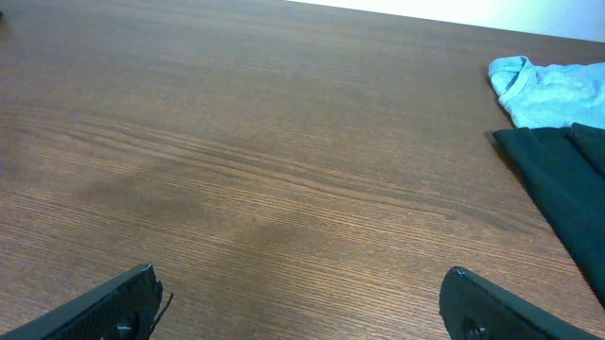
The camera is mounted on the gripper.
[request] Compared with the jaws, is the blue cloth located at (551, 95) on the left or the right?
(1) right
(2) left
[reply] (1) right
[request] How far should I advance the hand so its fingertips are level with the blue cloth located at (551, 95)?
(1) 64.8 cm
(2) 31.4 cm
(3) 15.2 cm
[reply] (2) 31.4 cm
